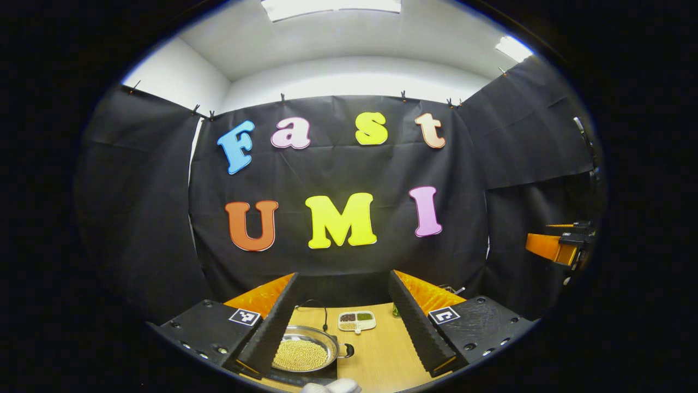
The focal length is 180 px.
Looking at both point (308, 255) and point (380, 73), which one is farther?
point (380, 73)

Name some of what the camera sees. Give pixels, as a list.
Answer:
- table [382, 355]
- cooktop [321, 376]

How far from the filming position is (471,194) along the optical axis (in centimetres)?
80.9

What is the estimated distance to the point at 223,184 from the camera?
2.561 feet

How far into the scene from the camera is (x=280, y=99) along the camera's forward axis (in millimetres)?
931

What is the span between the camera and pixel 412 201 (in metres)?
0.860

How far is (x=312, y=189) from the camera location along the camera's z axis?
0.829 m

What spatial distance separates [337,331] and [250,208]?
0.754m

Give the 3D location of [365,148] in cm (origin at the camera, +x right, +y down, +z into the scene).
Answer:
(9.6, -31.0, 88.4)

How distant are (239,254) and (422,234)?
3.152ft

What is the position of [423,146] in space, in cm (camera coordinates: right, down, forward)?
(44.6, -35.4, 91.2)

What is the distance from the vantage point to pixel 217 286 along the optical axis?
68.0 cm

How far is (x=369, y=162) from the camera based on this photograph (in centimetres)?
87.5

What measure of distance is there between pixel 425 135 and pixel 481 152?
40.3cm

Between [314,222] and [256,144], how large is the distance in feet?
1.925

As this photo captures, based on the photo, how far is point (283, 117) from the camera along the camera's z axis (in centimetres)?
86.7

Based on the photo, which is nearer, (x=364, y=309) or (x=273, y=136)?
(x=364, y=309)
